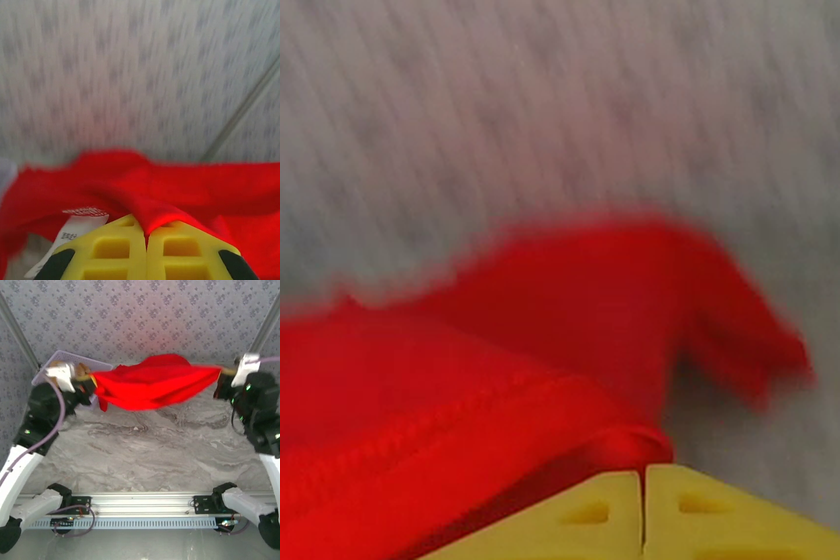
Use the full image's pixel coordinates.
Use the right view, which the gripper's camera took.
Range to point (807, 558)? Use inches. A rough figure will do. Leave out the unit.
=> 3
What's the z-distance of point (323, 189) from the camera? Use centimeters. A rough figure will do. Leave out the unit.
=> 75
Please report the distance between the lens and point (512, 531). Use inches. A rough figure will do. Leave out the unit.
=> 3
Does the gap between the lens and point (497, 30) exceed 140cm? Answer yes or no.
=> no
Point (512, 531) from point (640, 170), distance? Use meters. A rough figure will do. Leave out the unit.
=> 0.62
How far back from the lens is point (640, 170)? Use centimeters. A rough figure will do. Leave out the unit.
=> 68
